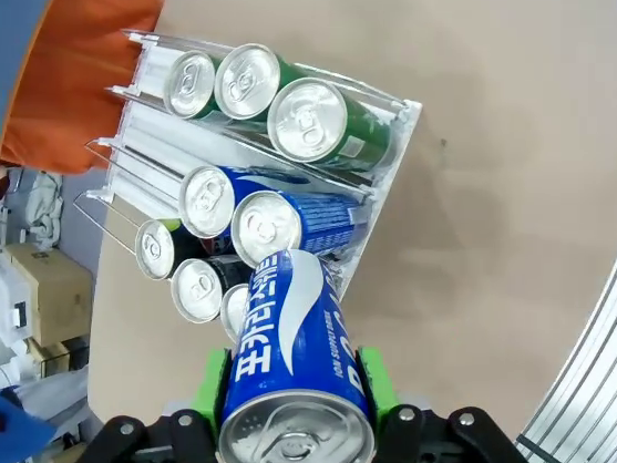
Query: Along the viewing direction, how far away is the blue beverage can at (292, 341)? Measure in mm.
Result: Around 128 millimetres.
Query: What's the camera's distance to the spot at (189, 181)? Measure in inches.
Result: Around 11.0 inches.
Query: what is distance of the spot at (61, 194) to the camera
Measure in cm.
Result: Around 207.4 centimetres.
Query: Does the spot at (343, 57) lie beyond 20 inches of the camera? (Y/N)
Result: N.
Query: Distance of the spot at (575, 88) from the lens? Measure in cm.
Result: Around 27.6 centimetres.
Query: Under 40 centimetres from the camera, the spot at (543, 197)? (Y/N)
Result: Y.
